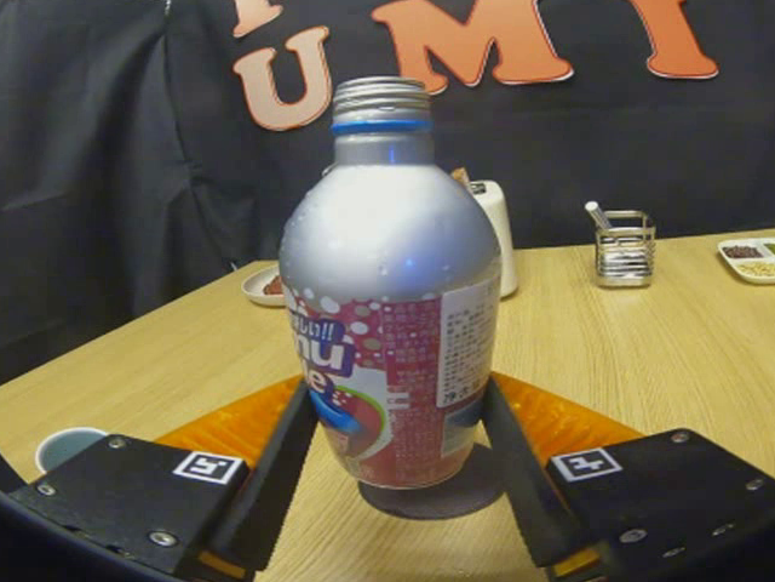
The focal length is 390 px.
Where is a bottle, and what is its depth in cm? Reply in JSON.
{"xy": [389, 301], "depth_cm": 9.7}
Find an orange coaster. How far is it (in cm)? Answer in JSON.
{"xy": [440, 502], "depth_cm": 19.0}
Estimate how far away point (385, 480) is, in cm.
12.2
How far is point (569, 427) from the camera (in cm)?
9.3
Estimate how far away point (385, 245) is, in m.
0.097
